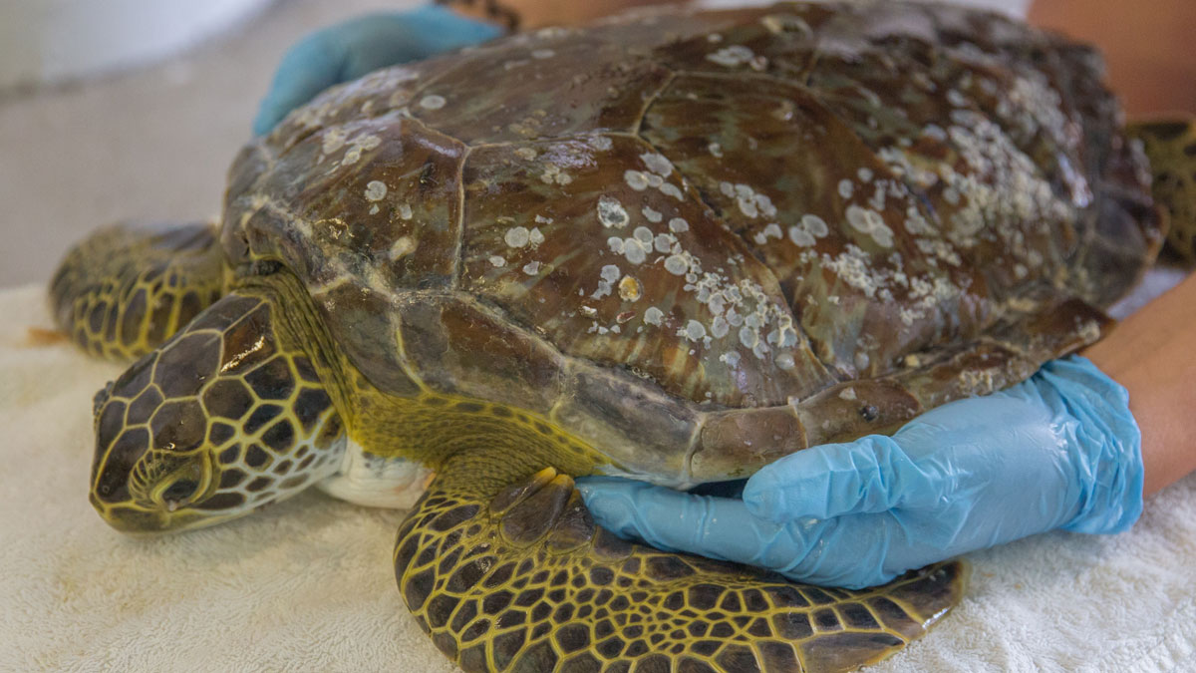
### Camera distance of the blue latex glove at (913, 486)?
A. 70.1cm
B. 39.0cm
C. 125.7cm
D. 225.7cm
B

